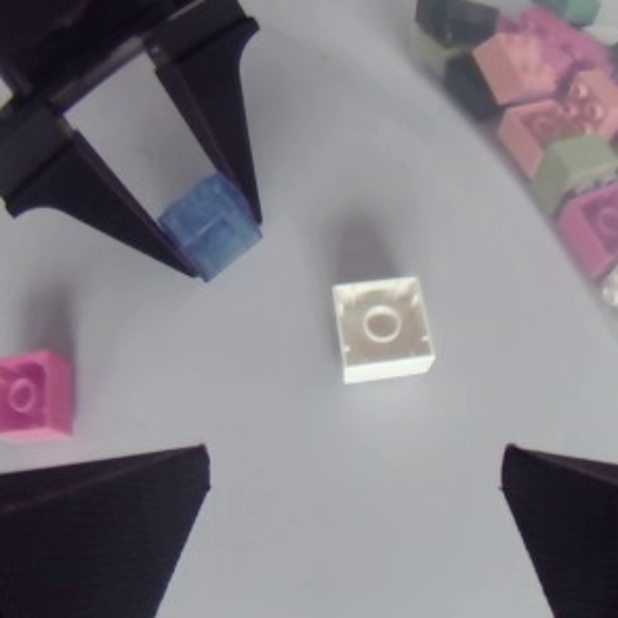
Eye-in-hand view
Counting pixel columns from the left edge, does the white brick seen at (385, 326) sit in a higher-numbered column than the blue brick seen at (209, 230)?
yes
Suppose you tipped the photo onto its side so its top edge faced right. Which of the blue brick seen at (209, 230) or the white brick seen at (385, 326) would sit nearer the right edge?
the blue brick
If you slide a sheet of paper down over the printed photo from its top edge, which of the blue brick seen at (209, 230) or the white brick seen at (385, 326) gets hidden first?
the blue brick
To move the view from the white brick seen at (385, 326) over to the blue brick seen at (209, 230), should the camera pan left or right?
left
